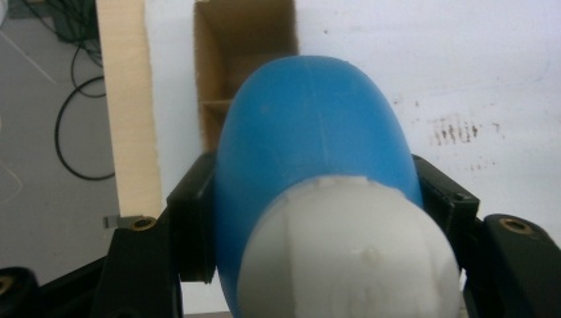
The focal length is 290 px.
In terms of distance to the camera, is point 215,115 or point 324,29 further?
point 324,29

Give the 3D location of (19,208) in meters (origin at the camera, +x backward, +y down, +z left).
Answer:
(-1.160, 0.201, 1.065)

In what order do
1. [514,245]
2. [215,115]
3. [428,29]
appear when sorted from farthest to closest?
[428,29], [215,115], [514,245]

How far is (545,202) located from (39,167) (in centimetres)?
155.5

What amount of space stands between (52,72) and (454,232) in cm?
148.2

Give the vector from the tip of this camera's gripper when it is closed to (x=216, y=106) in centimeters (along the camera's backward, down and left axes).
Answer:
(-17.1, -6.0, 7.3)

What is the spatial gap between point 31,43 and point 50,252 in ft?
2.782

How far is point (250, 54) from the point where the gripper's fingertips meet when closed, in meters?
0.364

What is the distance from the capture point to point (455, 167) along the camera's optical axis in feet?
1.404

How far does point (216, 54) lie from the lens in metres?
0.355

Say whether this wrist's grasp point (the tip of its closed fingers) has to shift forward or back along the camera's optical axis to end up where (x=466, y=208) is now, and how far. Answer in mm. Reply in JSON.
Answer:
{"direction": "back", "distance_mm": 39}

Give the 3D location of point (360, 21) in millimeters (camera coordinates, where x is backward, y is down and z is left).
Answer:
(-431, -207, -120)

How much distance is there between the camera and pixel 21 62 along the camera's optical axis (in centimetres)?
114.7

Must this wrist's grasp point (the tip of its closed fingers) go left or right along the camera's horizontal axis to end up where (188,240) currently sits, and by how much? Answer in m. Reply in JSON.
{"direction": "left", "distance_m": 0.034}

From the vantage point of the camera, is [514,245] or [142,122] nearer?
[514,245]

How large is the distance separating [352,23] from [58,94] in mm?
1227

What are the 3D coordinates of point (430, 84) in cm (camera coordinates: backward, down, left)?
(-42.8, -11.3, -22.4)

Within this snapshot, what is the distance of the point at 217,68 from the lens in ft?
1.195

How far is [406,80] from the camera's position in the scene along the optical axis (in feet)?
1.407

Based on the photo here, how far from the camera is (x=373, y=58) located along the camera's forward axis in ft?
1.412

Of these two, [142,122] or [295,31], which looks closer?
[295,31]

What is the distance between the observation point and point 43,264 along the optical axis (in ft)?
3.830

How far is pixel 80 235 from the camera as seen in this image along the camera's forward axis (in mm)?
1156

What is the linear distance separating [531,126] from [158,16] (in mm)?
590

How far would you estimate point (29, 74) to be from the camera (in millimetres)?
1146

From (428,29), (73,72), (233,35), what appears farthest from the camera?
(73,72)

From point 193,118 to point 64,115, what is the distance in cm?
102.0
